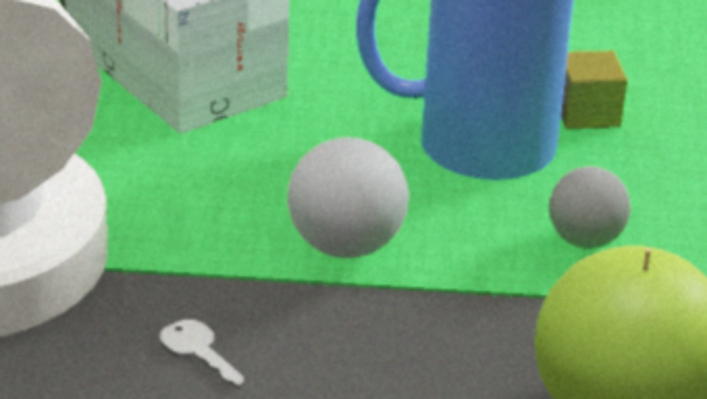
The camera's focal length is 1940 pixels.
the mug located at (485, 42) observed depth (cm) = 93.8
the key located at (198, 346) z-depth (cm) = 86.1
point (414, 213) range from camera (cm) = 95.5
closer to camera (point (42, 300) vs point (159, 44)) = point (42, 300)
